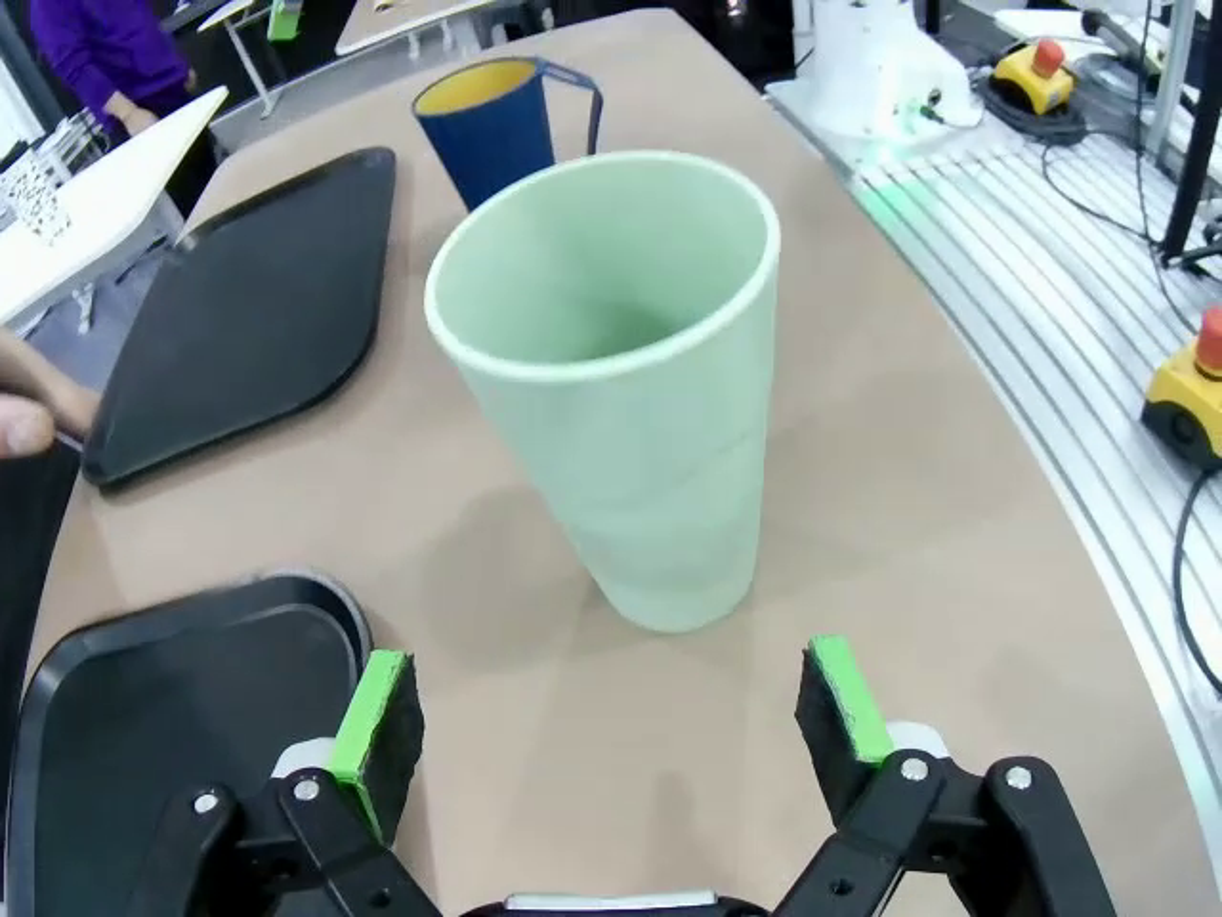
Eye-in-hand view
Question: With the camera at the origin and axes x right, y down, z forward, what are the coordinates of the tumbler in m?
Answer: (0.001, -0.017, 0.136)

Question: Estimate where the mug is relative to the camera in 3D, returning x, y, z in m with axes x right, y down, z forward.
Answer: (-0.059, -0.193, 0.344)

